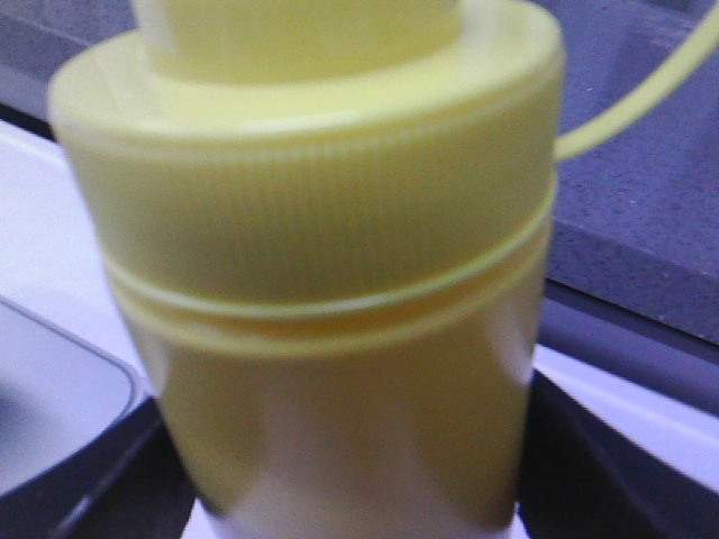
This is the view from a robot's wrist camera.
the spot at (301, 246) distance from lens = 5.7 cm
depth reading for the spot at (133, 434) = 8.3 cm
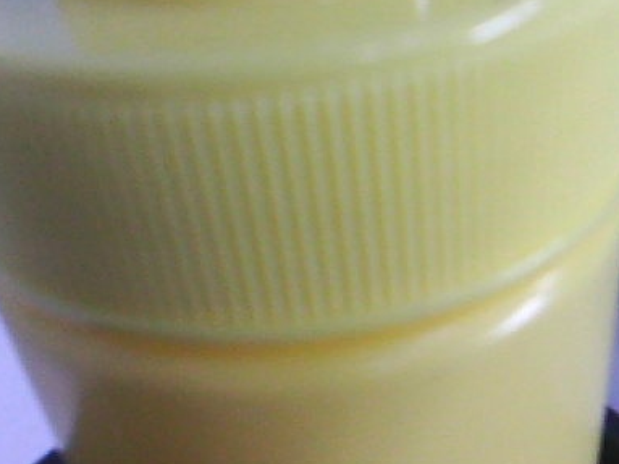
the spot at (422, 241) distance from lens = 6.0 cm
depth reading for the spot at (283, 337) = 6.1 cm
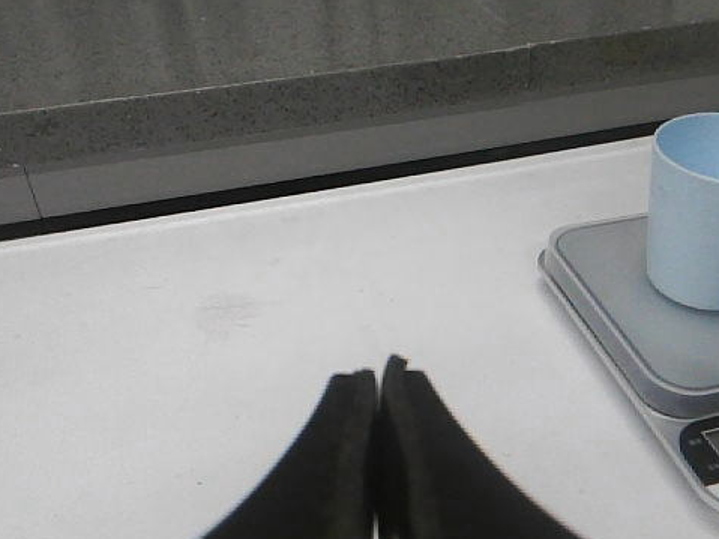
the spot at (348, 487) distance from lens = 8.5 cm
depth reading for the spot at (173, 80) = 52.3 cm
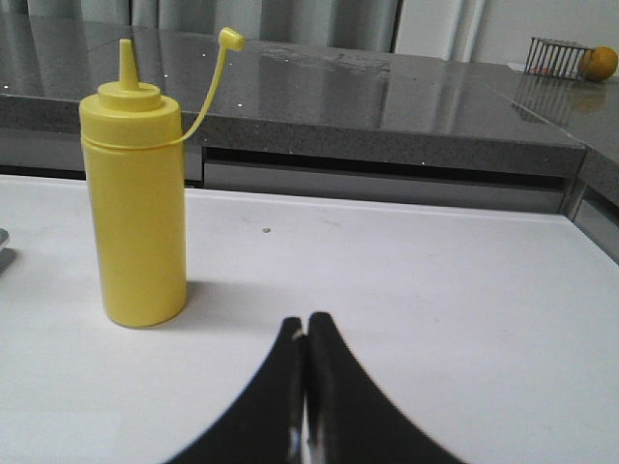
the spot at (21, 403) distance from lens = 29.5 cm
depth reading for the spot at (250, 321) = 38.1 cm
